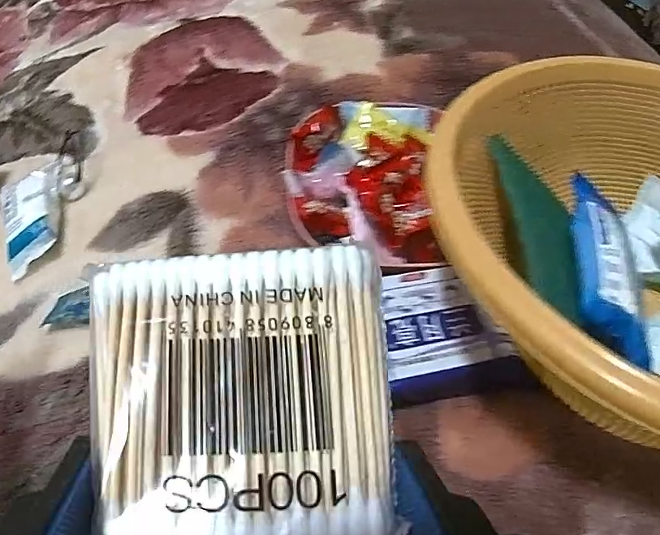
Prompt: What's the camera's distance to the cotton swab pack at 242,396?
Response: 3.9 inches, roughly.

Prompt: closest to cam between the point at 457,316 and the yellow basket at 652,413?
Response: The yellow basket at 652,413 is closer to the camera.

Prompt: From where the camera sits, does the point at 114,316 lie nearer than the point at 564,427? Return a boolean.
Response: True

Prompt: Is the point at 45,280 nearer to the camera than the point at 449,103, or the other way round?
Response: The point at 45,280, I think.

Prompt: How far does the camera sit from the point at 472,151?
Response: Looks like 10.3 inches.

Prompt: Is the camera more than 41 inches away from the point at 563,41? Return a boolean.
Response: False

